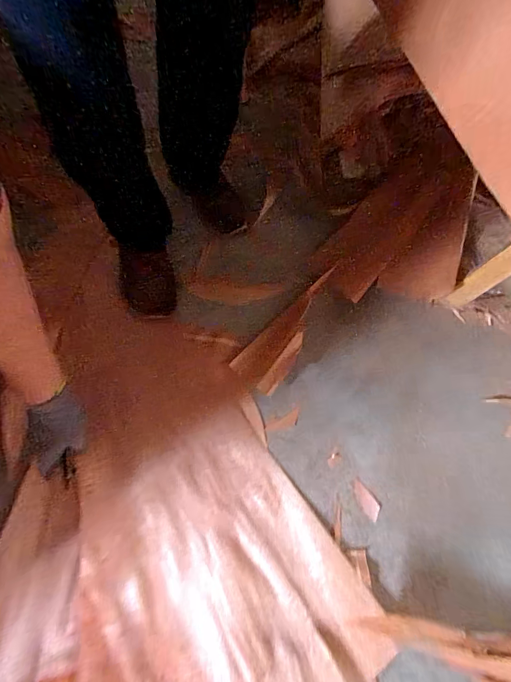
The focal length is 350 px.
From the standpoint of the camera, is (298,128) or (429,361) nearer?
(429,361)

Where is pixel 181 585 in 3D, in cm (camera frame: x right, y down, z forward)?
(-10.1, 33.6, 47.6)

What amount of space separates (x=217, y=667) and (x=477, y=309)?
0.714m

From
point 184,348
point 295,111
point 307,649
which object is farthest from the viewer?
point 295,111

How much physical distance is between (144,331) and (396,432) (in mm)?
474

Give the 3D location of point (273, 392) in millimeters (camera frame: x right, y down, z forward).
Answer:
(31, 89, 599)

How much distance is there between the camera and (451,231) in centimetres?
66.3

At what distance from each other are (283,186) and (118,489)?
2.193 feet

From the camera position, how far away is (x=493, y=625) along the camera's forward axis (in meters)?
0.469

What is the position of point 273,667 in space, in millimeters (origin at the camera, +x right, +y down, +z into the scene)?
(23, 413, 438)

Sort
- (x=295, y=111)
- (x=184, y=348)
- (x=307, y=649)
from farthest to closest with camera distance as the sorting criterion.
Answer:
(x=295, y=111) → (x=184, y=348) → (x=307, y=649)

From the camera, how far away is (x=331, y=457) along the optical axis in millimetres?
567

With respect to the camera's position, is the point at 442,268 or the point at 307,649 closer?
the point at 307,649

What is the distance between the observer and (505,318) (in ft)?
2.187

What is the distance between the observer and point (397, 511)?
538 millimetres

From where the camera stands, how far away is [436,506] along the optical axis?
0.542 metres

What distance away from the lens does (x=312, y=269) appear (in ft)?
2.512

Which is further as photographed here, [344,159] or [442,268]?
[344,159]

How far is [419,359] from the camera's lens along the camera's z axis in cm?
65.1

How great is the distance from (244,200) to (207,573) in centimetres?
68.4

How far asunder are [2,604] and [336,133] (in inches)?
38.87

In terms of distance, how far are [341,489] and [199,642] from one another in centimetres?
27.8

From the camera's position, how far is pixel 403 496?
1.798ft
